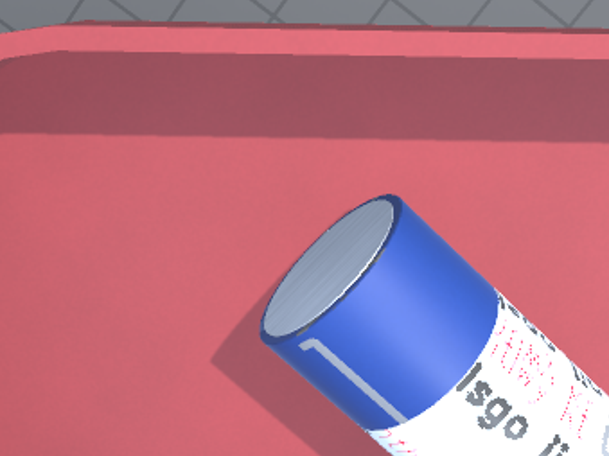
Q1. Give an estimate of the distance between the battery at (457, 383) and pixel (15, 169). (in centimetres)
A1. roughly 8.5 cm

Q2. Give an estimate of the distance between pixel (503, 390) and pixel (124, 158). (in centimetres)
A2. roughly 7.5 cm

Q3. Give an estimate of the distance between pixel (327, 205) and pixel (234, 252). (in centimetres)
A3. roughly 1.9 cm

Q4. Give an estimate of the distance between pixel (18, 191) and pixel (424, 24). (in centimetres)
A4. roughly 7.8 cm

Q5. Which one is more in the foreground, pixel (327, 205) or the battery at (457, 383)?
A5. the battery at (457, 383)

